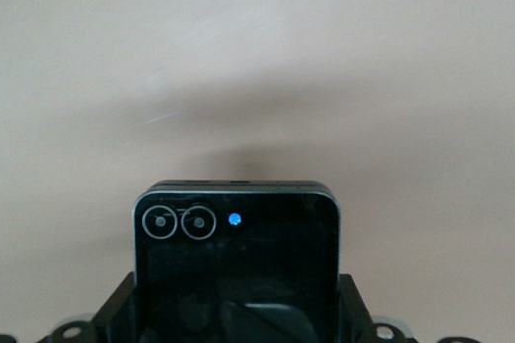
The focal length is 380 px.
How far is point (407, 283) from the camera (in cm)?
28.4
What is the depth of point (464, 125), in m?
0.26
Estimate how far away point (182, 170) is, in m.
0.26
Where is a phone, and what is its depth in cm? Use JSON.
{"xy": [237, 271], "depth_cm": 13.8}
